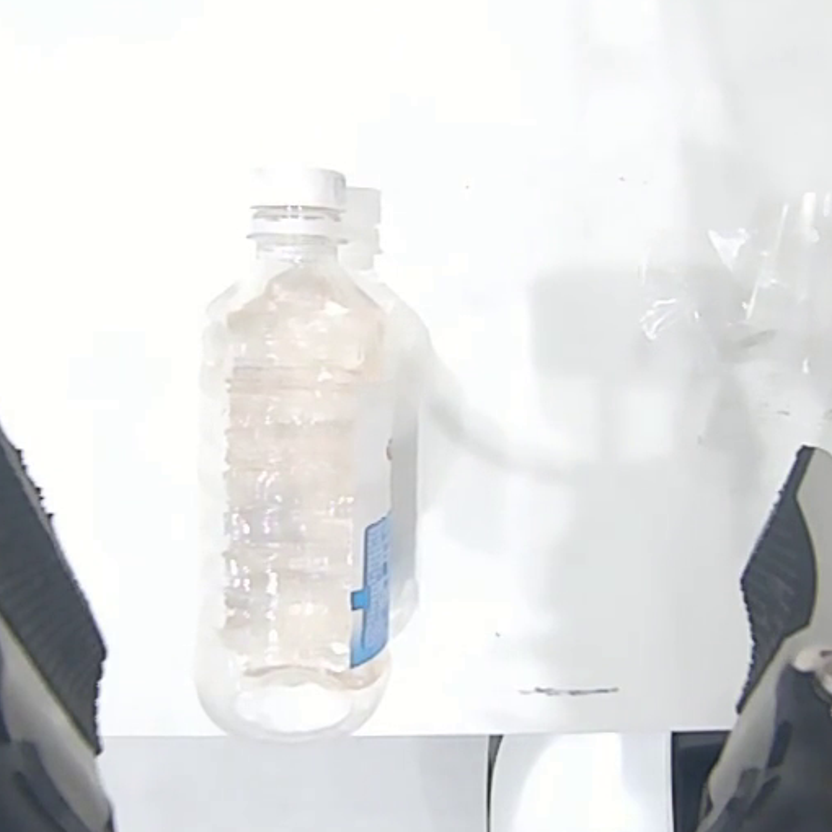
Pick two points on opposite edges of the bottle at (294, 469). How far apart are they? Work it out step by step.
Physical size ≈ 17.6 cm
Opposite edges: (292, 736), (297, 170)
Size in pixels = √((297 − 292)² + (736 − 170)²) = 566 px
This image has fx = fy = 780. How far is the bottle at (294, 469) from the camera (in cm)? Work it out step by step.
Depth = focal length × physical size / size in pixels = 780 × 17.6 / 566 = 24.3 cm
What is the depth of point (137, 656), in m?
0.321
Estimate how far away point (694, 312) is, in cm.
27.0
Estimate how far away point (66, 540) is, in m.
0.315
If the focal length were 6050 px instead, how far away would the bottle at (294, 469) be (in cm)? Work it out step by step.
Depth = focal length × physical size / size in pixels = 6050 × 17.6 / 566 = 188.1 cm
